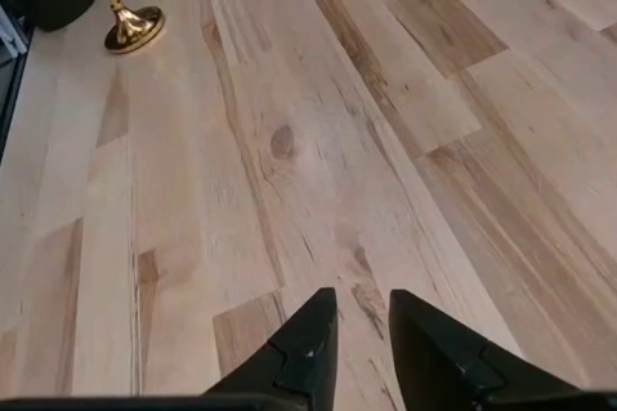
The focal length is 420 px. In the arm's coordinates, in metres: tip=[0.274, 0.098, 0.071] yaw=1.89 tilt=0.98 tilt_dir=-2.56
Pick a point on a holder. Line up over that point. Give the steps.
Holder: at (132, 26)
Going straight down, the gripper lands at: (427, 383)
Gap right in the picture ≈ -0.245 m
Gap up in the picture ≈ 0.356 m
Picture right, in the arm's axes = (cos(yaw), sin(yaw)) = (cos(1.89), sin(1.89)) = (-0.314, 0.949)
Picture up, in the arm's axes = (-sin(yaw), cos(yaw)) = (-0.949, -0.314)
Move = gap right · picture right + gap up · picture up = -0.245 · (-0.314, 0.949) + 0.356 · (-0.949, -0.314) = (-0.261, -0.344) m
Goal = tip + move = (0.274, 0.098) + (-0.261, -0.344) = (0.013, -0.246) m
Length of the move = √((-0.261)² + (-0.344)²) = 0.432 m
Lined up to begin with (within 0.02 m)? 0.432 ≥ 0.02, so no
